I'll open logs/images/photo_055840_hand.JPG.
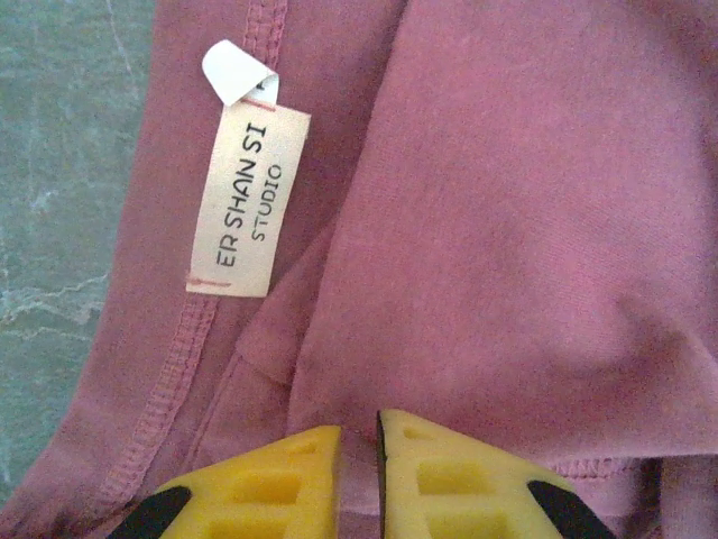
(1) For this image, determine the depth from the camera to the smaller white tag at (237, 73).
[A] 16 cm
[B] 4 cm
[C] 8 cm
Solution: C
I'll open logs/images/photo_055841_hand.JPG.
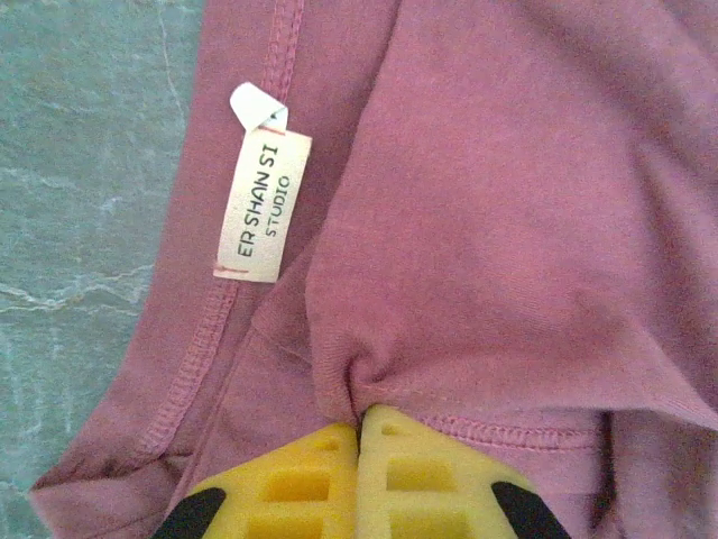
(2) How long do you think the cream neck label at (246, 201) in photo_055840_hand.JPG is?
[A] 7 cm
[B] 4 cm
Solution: B
